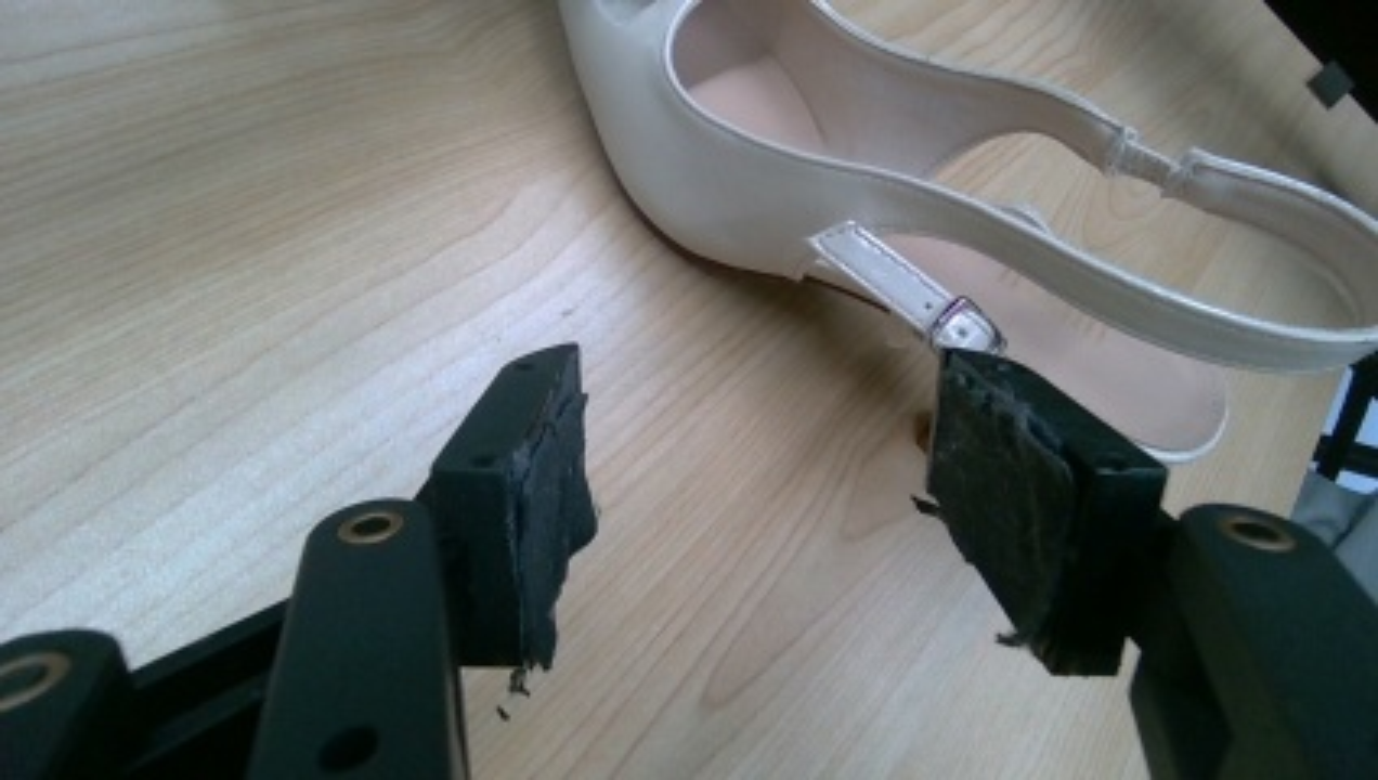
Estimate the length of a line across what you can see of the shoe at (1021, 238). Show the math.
Real size ≈ 18.4 cm
Opposite edges: (576, 67), (1340, 362)
Apparent size = √((1340 − 576)² + (362 − 67)²) = 819 px
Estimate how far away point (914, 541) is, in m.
0.202
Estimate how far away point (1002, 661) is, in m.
0.199
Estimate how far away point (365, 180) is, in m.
0.179
